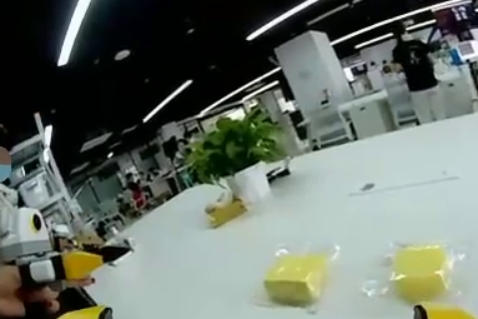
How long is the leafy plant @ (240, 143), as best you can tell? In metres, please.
Around 0.353 metres.
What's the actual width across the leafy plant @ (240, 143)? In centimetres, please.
Around 19.6 centimetres.
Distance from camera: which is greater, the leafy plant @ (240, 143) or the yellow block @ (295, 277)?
The leafy plant.
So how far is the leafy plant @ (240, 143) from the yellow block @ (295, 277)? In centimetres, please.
Around 61.6 centimetres.
